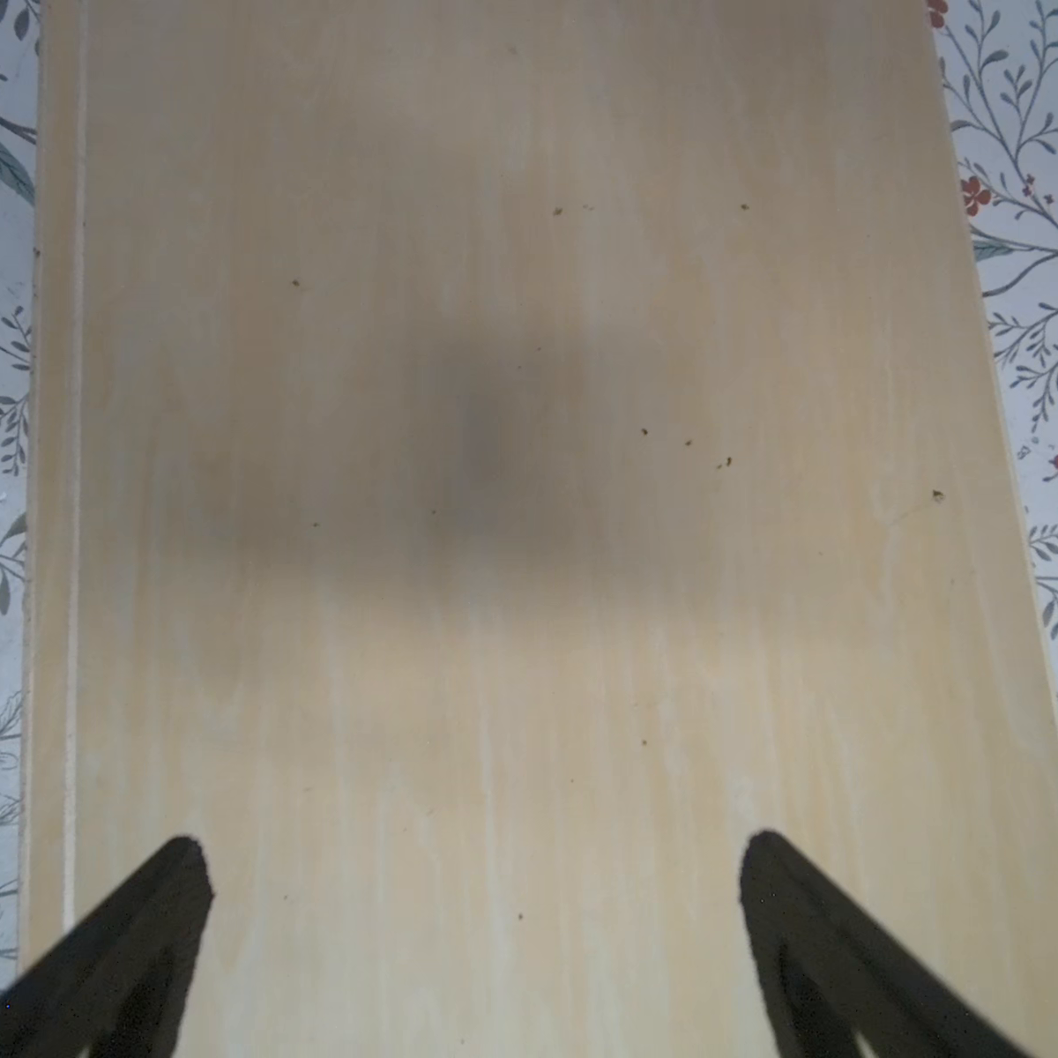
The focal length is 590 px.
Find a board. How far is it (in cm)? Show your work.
Pixel: (532, 563)
Opposite edges: (29, 527), (1021, 527)
Size in the image = 1021 - 29 = 992 px
True size ~ 29.8 cm
Distance from the camera = focal length * true size / size in the image = 590 * 29.8 / 992 = 17.7 cm
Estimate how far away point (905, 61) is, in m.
0.219
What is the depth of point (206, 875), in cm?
9.7
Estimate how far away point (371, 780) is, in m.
0.159
